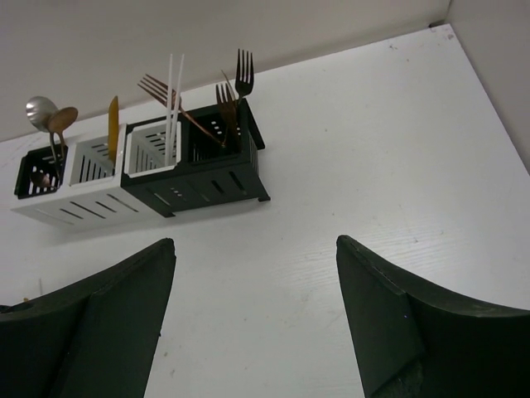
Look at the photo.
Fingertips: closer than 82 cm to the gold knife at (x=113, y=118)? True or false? True.
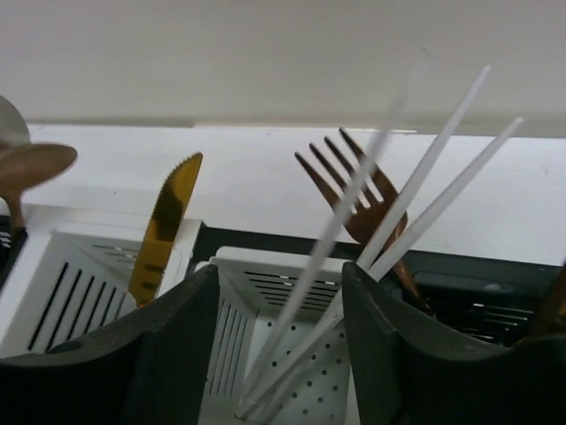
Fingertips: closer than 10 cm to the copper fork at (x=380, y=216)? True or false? True.
